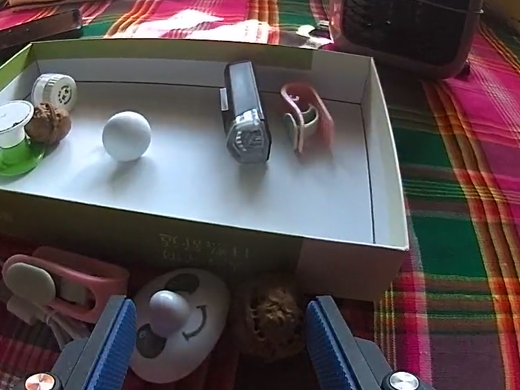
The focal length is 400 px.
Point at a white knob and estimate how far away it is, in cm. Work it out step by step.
Location: (127, 137)
Edge pixels: (126, 111), (126, 162)
Size in pixels = 162 - 111 = 51 px
Real size ~ 2.7 cm
Depth = focal length * real size / size in pixels = 400 * 2.7 / 51 = 21.2 cm
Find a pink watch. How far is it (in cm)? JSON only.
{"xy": [308, 114], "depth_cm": 21.5}
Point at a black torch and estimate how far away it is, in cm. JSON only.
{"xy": [247, 114], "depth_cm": 19.3}
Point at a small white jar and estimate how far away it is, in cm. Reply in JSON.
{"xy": [56, 89], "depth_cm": 22.8}
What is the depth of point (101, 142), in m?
0.223
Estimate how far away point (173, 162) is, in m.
0.209
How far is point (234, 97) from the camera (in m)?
0.205
